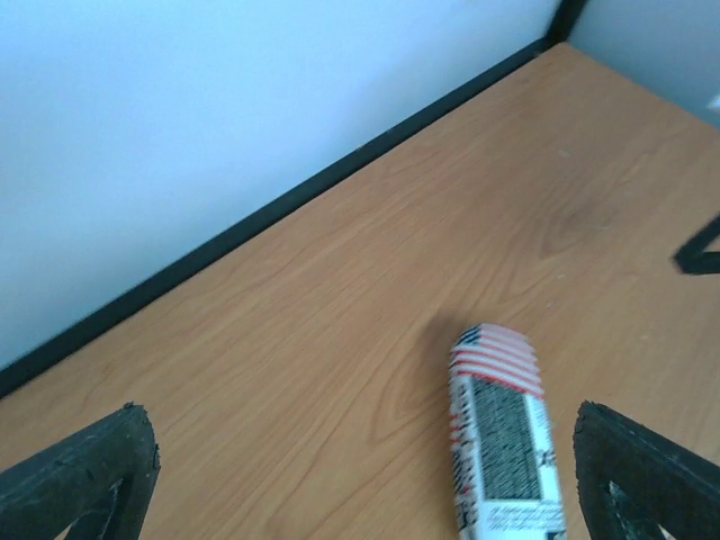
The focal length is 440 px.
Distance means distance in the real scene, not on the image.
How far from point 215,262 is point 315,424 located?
0.537 ft

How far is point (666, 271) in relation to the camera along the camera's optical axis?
0.429 m

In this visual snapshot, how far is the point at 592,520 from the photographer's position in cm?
8.5

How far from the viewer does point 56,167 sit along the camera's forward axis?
0.265 m

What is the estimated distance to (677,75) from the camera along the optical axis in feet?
1.971

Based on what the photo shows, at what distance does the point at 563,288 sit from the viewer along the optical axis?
405mm

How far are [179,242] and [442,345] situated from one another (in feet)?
0.799

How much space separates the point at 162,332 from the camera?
0.344m

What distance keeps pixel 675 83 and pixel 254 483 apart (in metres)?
0.724

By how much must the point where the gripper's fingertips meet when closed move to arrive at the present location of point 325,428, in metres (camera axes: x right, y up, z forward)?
(-0.024, -0.079, 0.224)

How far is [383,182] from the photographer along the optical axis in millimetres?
452

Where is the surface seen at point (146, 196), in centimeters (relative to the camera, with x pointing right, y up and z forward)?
(-15.7, 5.6, 32.9)

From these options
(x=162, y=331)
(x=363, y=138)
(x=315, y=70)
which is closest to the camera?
(x=162, y=331)

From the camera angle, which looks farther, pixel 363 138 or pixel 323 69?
pixel 363 138

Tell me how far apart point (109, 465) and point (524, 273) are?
1.277 ft

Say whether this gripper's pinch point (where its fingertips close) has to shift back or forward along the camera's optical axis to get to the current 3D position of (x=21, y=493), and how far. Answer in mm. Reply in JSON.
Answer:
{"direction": "back", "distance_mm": 35}

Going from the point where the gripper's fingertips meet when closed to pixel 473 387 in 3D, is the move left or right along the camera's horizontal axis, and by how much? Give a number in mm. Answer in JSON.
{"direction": "right", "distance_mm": 80}

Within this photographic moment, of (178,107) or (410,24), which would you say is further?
(410,24)

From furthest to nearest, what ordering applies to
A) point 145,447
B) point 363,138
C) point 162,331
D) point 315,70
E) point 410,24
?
point 363,138 > point 410,24 > point 315,70 > point 162,331 > point 145,447

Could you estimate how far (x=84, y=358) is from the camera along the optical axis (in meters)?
0.327

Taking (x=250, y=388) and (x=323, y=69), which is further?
(x=323, y=69)

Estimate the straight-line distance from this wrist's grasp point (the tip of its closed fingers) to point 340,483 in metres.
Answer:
0.233

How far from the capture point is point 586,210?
46.1cm

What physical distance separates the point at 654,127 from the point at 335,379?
1.700 ft

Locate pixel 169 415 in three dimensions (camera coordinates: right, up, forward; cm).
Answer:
(-13.3, -10.3, 31.2)

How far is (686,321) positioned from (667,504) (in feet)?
1.384

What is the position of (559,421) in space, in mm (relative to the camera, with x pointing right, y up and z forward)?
(158, -116, 338)
